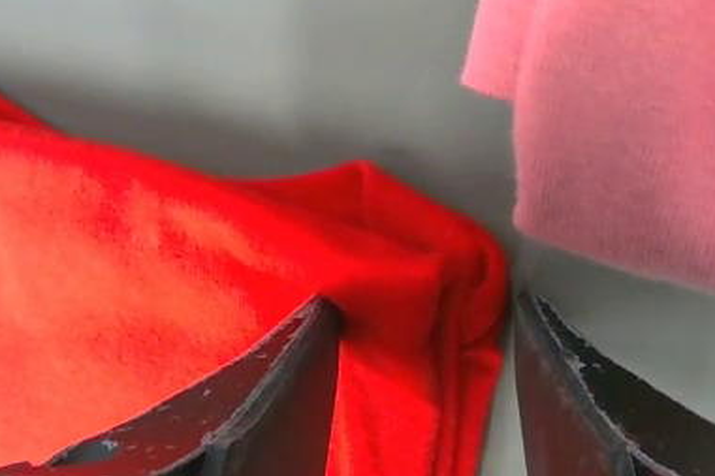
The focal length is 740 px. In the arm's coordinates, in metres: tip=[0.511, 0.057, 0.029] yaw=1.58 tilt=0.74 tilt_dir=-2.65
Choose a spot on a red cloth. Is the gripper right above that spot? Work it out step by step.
Red cloth: at (44, 279)
Spot straight below the gripper: (425, 311)
Error right in the picture ≈ -0.092 m
Error up in the picture ≈ -0.002 m
Picture right, in the arm's axes = (cos(yaw), sin(yaw)) = (cos(1.58), sin(1.58)) = (-0.009, 1.000)
Picture up, in the arm's axes = (-sin(yaw), cos(yaw)) = (-1.000, -0.009)
Move = error right · picture right + error up · picture up = -0.092 · (-0.009, 1.000) + (-0.002) · (-1.000, -0.009) = (0.003, -0.092) m
Target = tip + move = (0.511, 0.057) + (0.003, -0.092) = (0.514, -0.035) m
Length of the move = √(0.003² + (-0.092)²) = 0.092 m
Lined up (within 0.02 m)? 0.092 ≥ 0.02, so no
